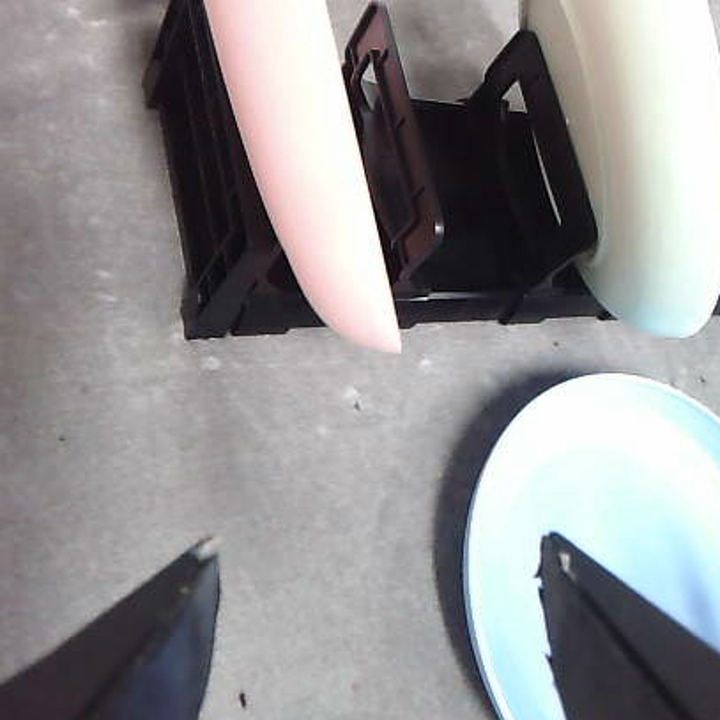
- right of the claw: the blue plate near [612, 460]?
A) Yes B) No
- A) Yes
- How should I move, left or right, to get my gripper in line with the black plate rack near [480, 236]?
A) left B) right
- B) right
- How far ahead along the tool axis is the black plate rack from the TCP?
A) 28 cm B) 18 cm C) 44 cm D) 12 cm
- A) 28 cm
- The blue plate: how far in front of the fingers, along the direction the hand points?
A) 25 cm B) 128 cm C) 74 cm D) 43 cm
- A) 25 cm
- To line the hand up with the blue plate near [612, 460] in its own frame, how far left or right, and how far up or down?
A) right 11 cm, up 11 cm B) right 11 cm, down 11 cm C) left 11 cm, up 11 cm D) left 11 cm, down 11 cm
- B) right 11 cm, down 11 cm
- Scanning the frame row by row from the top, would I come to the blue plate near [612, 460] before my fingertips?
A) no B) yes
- B) yes
